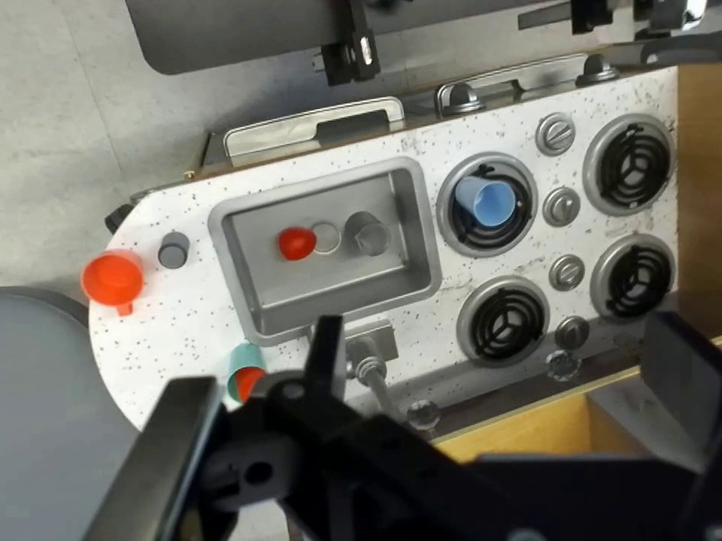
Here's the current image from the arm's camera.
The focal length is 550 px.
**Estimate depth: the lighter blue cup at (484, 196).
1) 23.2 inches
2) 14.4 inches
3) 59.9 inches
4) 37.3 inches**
1

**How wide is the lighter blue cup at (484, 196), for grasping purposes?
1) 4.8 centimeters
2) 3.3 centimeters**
1

